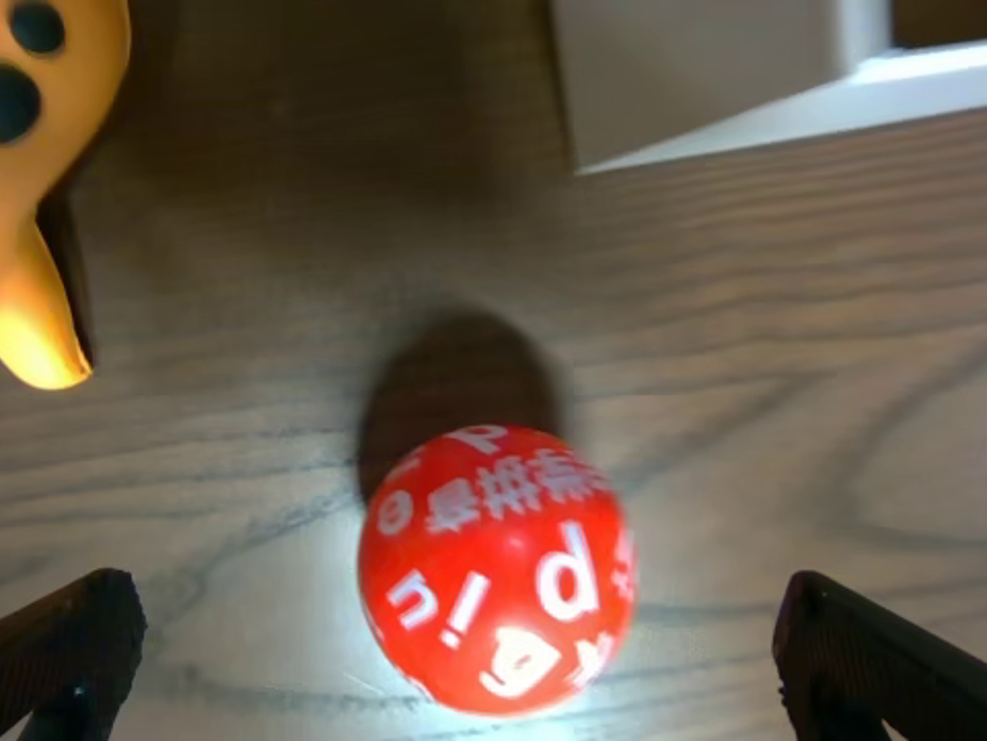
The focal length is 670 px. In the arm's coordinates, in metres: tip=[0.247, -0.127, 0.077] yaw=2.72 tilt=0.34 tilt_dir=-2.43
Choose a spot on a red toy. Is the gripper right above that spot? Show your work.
Red toy: pixel (494, 542)
Spot straight below the gripper: (413, 511)
Offset right in the picture ≈ 0.015 m
Offset up in the picture ≈ -0.003 m
Picture right, in the arm's axes = (cos(yaw), sin(yaw)) = (cos(2.72), sin(2.72)) = (-0.912, 0.409)
Picture up, in the arm's axes = (-sin(yaw), cos(yaw)) = (-0.409, -0.912)
Move = offset right × picture right + offset up × picture up = 0.015 × (-0.912, 0.409) + (-0.003) × (-0.409, -0.912) = (-0.012, 0.009) m
Target = tip + move = (0.247, -0.127) + (-0.012, 0.009) = (0.235, -0.118) m
Distance to move = √((-0.012)² + 0.009²) = 0.015 m
Lined up (within 0.02 m)? 0.015 < 0.02, so yes
